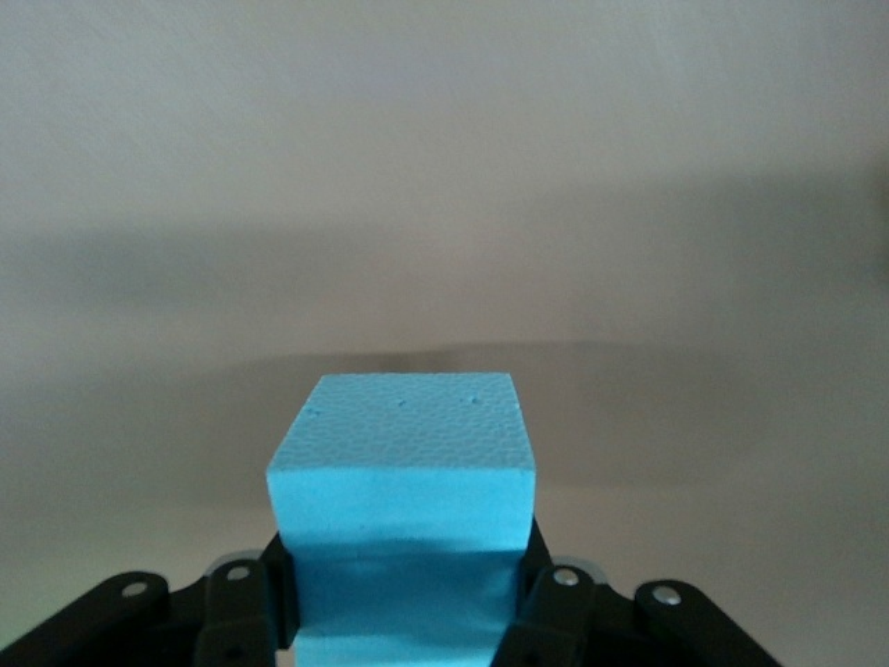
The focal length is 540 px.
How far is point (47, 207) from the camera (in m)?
0.199
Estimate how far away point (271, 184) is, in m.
0.194
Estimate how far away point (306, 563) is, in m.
0.124
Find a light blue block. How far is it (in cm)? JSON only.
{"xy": [403, 473], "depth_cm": 11.7}
